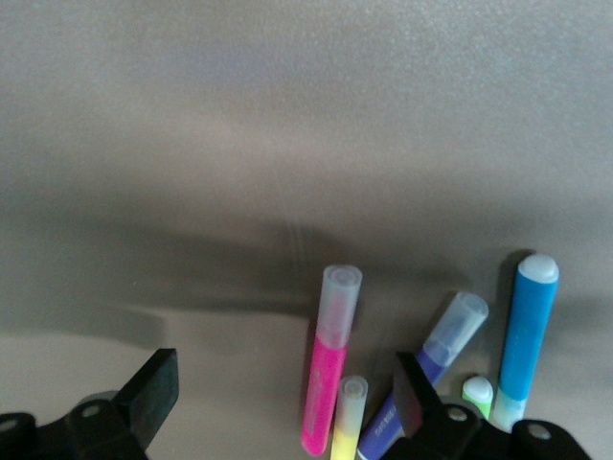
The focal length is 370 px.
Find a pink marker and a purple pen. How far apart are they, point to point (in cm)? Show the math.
Pink marker: at (328, 364), depth ≈ 16.8 cm
Purple pen: at (384, 426), depth ≈ 20.4 cm
Offset across the image ≈ 5.8 cm
Depth offset = 20.4 - 16.8 = 3.6 cm
Total distance = √(offset across the image² + depth offset²) = √(5.8² + 3.6²) = 6.8 cm
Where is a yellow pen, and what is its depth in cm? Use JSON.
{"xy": [347, 417], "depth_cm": 19.7}
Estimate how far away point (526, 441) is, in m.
0.092
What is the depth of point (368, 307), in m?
0.164
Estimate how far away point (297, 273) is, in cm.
14.9
